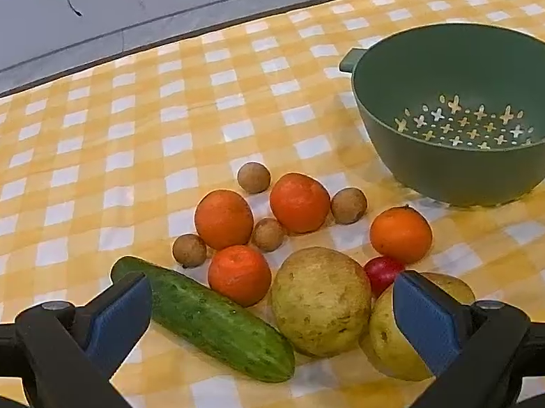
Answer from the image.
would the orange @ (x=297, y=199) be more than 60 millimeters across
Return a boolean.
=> False
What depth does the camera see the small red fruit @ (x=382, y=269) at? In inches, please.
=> Roughly 13.5 inches
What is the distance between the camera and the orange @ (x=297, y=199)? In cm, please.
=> Roughly 38.5 centimeters
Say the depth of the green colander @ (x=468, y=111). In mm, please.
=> Roughly 489 millimeters
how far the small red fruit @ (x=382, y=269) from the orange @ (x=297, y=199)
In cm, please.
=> Roughly 8.3 centimeters
